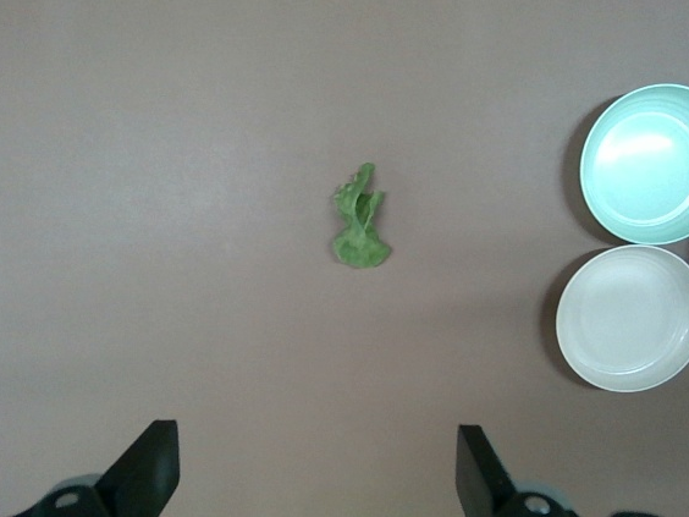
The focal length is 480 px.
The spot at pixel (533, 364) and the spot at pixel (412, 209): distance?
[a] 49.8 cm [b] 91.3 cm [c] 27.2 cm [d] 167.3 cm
[c] 27.2 cm
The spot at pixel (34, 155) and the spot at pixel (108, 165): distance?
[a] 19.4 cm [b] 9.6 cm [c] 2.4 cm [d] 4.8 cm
[b] 9.6 cm
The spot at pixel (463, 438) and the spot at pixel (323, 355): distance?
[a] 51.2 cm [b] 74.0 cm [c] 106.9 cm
[a] 51.2 cm
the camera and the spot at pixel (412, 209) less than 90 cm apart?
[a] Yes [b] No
[a] Yes
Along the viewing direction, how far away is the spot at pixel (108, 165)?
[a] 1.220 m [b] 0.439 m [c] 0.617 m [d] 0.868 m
[c] 0.617 m
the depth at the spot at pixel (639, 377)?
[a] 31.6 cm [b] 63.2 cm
[b] 63.2 cm
